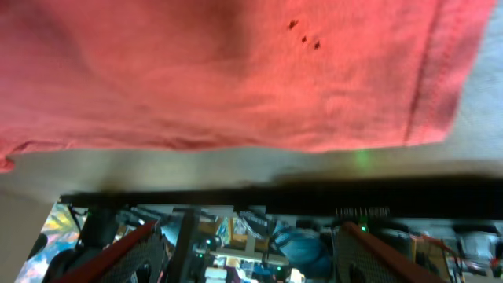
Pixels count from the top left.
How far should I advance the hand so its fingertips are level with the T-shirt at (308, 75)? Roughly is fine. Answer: 0.05 metres.
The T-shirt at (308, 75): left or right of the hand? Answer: Right.
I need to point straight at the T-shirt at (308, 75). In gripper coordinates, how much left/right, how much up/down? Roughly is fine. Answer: Right by 0.03 metres, then up by 0.05 metres.
